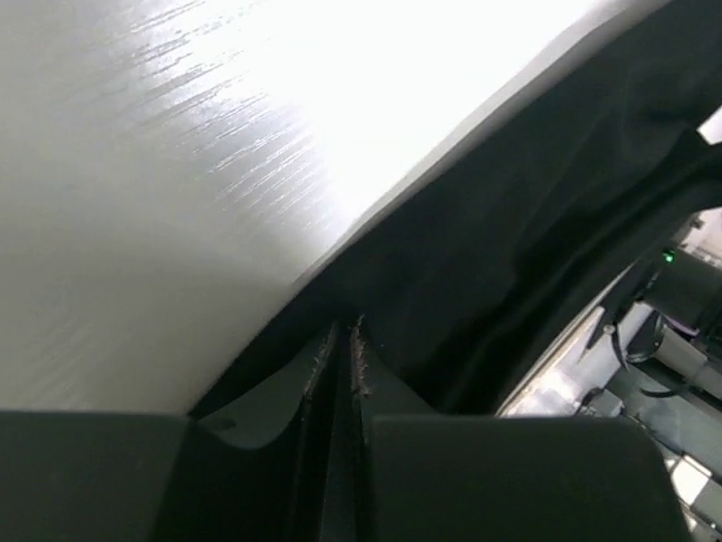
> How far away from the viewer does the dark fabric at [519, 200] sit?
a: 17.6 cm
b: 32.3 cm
a
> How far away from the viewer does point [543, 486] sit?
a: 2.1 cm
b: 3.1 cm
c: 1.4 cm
b
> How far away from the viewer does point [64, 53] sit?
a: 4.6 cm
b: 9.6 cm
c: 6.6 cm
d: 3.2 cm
c
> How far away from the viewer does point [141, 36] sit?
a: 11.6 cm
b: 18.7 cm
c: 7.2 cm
c
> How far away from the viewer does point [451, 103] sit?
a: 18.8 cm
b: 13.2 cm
b
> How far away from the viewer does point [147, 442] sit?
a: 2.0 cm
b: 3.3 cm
b
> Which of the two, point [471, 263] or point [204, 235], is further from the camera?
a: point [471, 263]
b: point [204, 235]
a
